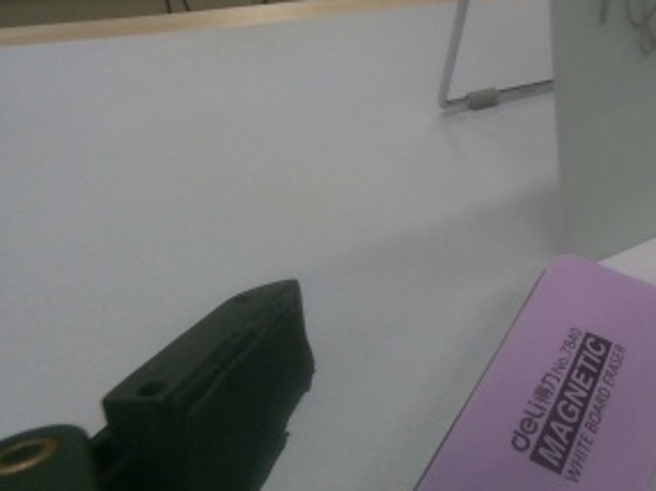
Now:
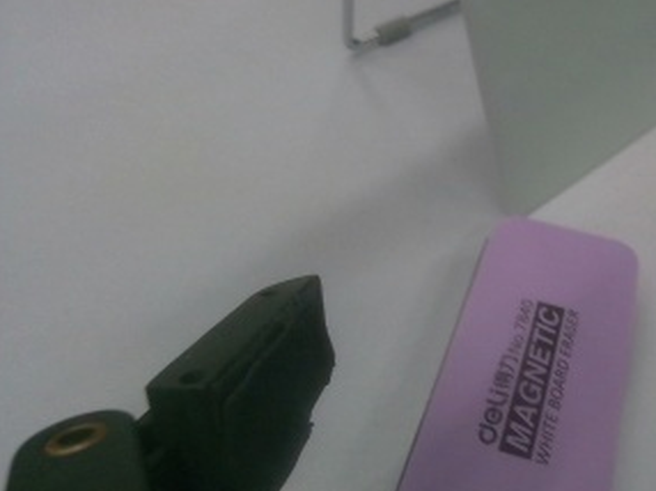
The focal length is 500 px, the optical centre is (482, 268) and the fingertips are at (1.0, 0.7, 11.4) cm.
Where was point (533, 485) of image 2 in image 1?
out of view
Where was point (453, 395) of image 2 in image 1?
[489, 402]
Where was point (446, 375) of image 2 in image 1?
[484, 384]
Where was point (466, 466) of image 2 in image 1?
[494, 471]
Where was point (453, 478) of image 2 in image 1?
[478, 476]
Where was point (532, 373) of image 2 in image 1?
[572, 395]
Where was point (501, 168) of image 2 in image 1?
[566, 214]
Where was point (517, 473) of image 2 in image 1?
[545, 485]
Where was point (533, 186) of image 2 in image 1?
[594, 239]
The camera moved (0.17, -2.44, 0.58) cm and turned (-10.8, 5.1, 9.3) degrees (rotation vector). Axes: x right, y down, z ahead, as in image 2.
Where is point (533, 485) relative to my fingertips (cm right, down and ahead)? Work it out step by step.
In image 1: out of view, so can't triangulate
Depth ≈ 12.4 cm
Right of the camera = (x - centre x) * depth / focal length = (533 - 482) * 12.4 / 500 = 1.3 cm
Down from the camera = (y - centre y) * depth / focal length = (485 - 268) * 12.4 / 500 = 5.4 cm
From the fingertips = (right, down, depth) - fingertips = (1.3, 5.4, 12.4) - (1.0, 0.7, 11.4) = (0.3, 4.7, 1.0) cm
Would closing now pinch that exact spot? no
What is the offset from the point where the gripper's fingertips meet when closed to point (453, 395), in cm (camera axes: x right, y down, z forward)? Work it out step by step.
In image 1: (489, 402)
Lens distortion: small
Corrected for the turn = (489, 402) rotated by (10.8, -5.1, -9.3) degrees = (458, 306)
Disparity in y = 306 - 395 = -89 px
Pixels from centre = 306 - 268 = 38 px
Depth = (focal length * move down - pixels from centre * move ahead) / disparity = (500 * (-2.44) - 38 * 0.58) / (-89) = (-1220 - 22.04) / (-89) = -1242.04 / (-89) = 14.0 cm
Right of the camera = (x - centre x) * depth / focal length = (453 - 482) * 14.0 / 500 = -0.8 cm
Down from the camera = (y - centre y) * depth / focal length = (395 - 268) * 14.0 / 500 = 3.6 cm
From the fingertips = (right, down, depth) - fingertips = (-0.8, 3.6, 14.0) - (1.0, 0.7, 11.4) = (-1.8, 2.9, 2.6) cm
Would closing now pinch that exact spot? no
